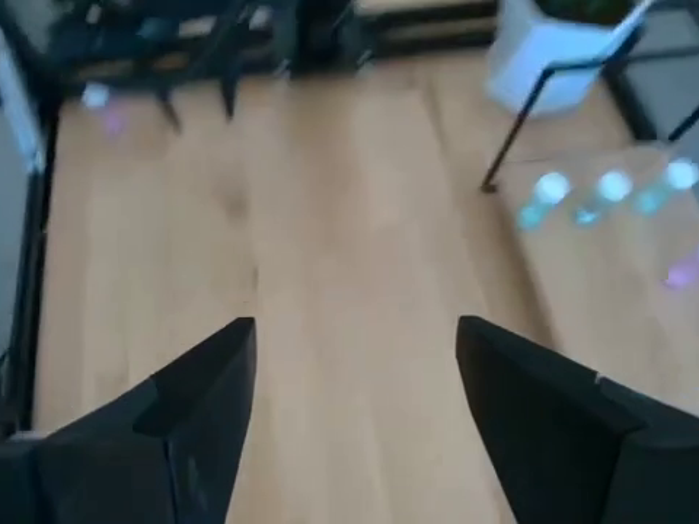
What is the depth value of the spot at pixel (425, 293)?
0.512 meters
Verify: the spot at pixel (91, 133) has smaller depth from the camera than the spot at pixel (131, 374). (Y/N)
N
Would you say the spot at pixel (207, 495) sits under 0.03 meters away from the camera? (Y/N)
N
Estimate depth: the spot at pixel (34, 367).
0.466 meters
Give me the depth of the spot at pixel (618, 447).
0.062 meters
